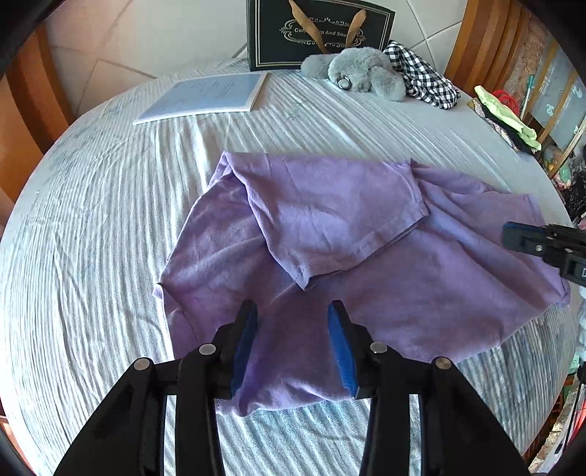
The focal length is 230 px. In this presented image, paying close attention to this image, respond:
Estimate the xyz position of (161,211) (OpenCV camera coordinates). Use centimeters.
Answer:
(-11.5, -3.4, 17.5)

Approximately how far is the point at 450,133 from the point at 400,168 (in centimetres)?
23.8

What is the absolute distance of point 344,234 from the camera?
0.156 m

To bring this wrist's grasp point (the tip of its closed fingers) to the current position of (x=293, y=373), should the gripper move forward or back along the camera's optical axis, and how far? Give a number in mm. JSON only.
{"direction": "back", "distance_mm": 19}

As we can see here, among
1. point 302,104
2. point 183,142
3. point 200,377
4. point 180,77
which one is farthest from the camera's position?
point 180,77

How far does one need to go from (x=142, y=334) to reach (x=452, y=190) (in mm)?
319

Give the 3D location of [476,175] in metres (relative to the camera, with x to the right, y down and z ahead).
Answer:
(0.271, -0.109, 0.233)

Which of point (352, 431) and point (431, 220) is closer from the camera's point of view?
point (352, 431)

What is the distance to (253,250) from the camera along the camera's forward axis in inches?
5.79

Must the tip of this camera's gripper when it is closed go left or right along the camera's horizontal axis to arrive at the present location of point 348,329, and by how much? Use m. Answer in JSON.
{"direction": "right", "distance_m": 0.025}

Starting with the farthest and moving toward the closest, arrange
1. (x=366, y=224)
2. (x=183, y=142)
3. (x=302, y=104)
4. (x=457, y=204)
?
(x=302, y=104), (x=183, y=142), (x=457, y=204), (x=366, y=224)

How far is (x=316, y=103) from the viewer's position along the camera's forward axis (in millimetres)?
269

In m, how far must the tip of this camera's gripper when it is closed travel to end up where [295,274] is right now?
0.022

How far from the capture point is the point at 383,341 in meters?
0.128

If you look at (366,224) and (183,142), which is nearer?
(366,224)

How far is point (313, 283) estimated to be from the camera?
0.141 m

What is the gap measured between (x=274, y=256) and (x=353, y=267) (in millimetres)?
54

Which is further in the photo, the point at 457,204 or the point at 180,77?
the point at 180,77

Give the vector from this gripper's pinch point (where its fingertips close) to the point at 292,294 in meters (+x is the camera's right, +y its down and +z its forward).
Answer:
(0.002, -0.007, 0.007)

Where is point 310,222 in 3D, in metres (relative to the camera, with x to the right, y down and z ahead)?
(0.014, -0.019, 0.158)

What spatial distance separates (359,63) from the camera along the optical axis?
25.4cm

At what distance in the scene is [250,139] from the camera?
221 mm

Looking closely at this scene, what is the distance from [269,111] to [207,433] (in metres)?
0.311

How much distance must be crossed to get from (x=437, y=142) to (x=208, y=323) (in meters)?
0.360

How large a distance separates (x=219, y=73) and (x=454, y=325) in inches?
20.85

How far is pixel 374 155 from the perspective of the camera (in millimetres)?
220

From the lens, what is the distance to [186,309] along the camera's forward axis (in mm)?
126
